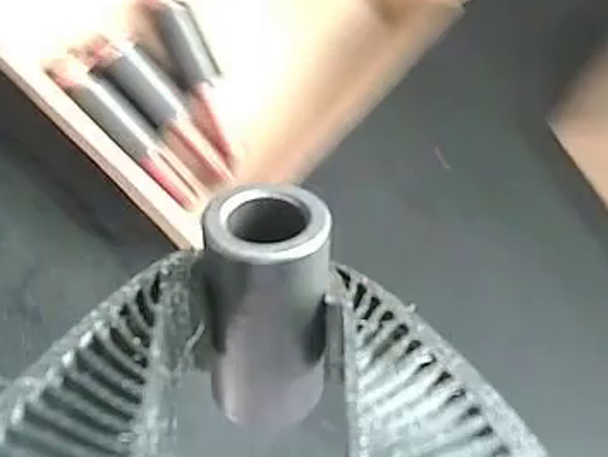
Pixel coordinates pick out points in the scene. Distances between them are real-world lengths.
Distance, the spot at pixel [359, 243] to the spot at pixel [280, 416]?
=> It comes to 22.3 centimeters.
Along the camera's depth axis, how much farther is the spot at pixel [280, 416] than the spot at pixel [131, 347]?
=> 2.5 centimeters, approximately.
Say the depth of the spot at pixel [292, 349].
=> Maybe 12.2 centimeters.
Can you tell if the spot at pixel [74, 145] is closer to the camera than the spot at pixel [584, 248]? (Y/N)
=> Y
